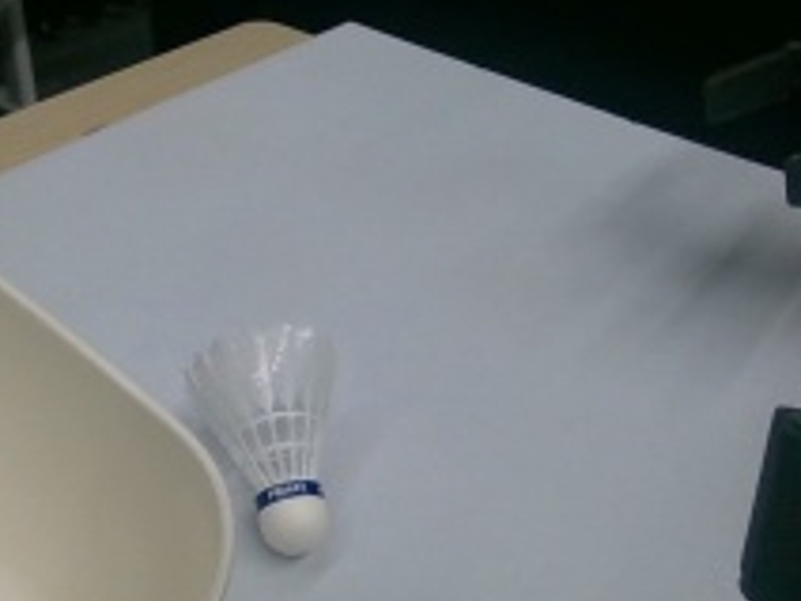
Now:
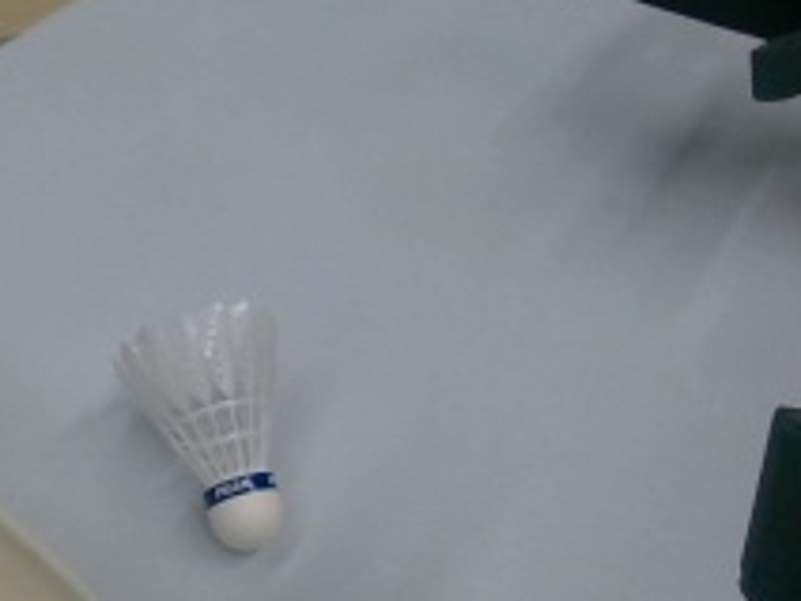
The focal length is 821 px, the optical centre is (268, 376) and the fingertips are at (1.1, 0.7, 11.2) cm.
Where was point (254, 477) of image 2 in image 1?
[304, 484]
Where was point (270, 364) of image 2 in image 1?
[326, 388]
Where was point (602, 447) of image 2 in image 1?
[633, 498]
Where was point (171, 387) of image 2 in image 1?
[237, 395]
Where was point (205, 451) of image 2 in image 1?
[261, 457]
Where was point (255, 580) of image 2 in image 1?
[299, 583]
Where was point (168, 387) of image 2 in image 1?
[233, 395]
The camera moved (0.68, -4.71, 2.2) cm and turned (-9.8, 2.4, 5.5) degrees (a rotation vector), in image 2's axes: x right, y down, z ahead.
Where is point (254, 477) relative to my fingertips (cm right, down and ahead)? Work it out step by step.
Match in image 1: (304, 484)
Lens distortion: small
Corrected for the turn = (304, 484) rotated by (9.8, -2.4, -5.5) degrees = (273, 341)
Disparity in y = 341 − 477 = -136 px
Pixels from centre = 341 − 376 = -35 px
Depth = (focal length × move down − pixels from centre × move ahead) / disparity = (821 × (-4.71) − (-35) × 2.2) / (-136) = (-3866.91 − (-77)) / (-136) = -3789.91 / (-136) = 27.9 cm
Right of the camera = (x − centre x) × depth / focal length = (254 − 268) × 27.9 / 821 = -0.5 cm
Down from the camera = (y − centre y) × depth / focal length = (477 − 376) × 27.9 / 821 = 3.4 cm
Offset = (right, down, depth) − fingertips = (-0.5, 3.4, 27.9) − (1.1, 0.7, 11.2) = (-1.6, 2.7, 16.7) cm
Would closing now pinch that exact spot? no
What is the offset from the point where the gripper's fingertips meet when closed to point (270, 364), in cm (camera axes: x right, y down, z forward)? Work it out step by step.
Match in image 1: (326, 388)
Lens distortion: small
Corrected for the turn = (326, 388) rotated by (9.8, -2.4, -5.5) degrees = (286, 243)
Disparity in y = 243 − 364 = -121 px
Pixels from centre = 243 − 376 = -133 px
Depth = (focal length × move down − pixels from centre × move ahead) / disparity = (821 × (-4.71) − (-133) × 2.2) / (-121) = (-3866.91 − (-292.6)) / (-121) = -3574.31 / (-121) = 29.5 cm
Right of the camera = (x − centre x) × depth / focal length = (270 − 268) × 29.5 / 821 = 0.1 cm
Down from the camera = (y − centre y) × depth / focal length = (364 − 376) × 29.5 / 821 = -0.4 cm
Offset = (right, down, depth) − fingertips = (0.1, -0.4, 29.5) − (1.1, 0.7, 11.2) = (-1.0, -1.1, 18.3) cm
Would closing now pinch that exact spot? no
